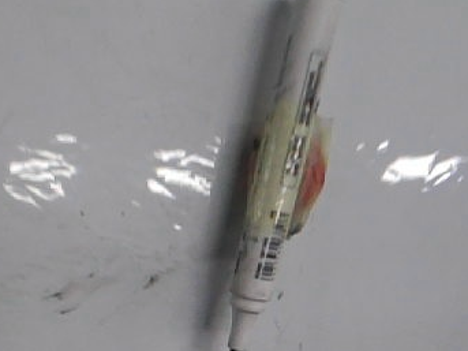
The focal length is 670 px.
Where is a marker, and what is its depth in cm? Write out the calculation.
Location: (285, 144)
Edge pixels: (256, 163), (302, 175)
Span in the image = sqrt((302 - 256)^2 + (175 - 163)^2) = 48 px
Actual span: about 1.5 cm
Depth = focal length * actual span / span in the image = 670 * 1.5 / 48 = 20.9 cm
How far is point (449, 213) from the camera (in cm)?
26.8
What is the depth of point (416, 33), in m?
0.247
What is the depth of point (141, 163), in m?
0.222
